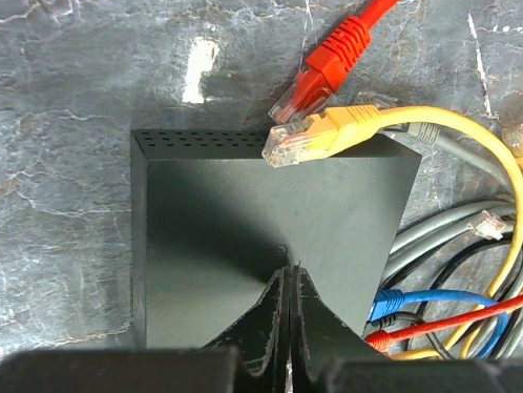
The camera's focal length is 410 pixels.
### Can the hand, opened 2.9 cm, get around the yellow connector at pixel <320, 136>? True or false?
True.

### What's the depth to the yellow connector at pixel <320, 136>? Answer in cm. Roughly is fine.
12 cm.

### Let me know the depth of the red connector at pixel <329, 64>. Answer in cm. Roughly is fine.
14 cm.

